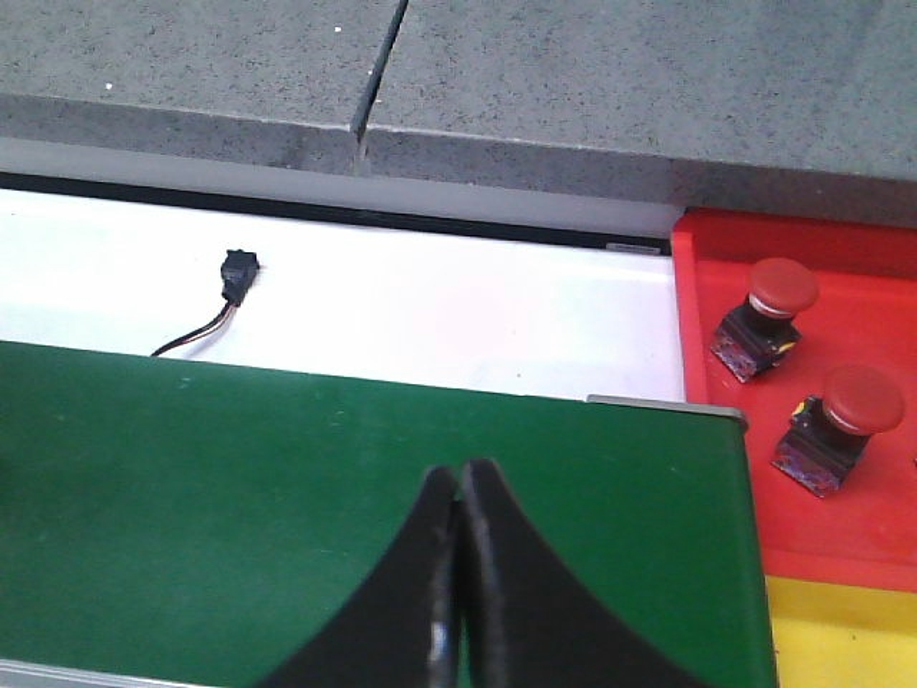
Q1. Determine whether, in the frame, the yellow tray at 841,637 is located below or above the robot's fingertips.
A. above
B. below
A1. B

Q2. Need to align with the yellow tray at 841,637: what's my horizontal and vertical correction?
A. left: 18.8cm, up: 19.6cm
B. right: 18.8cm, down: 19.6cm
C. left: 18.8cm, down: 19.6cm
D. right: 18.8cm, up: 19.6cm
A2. B

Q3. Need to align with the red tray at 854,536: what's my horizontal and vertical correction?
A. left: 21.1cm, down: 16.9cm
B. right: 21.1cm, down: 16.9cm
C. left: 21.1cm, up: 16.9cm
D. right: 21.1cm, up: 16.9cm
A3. B

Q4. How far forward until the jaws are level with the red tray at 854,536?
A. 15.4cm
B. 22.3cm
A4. B

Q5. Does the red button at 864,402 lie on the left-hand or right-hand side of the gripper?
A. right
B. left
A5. A

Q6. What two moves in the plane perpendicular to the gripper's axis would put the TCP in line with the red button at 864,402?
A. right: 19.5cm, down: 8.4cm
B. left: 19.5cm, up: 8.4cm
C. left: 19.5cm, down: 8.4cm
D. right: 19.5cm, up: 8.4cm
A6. A

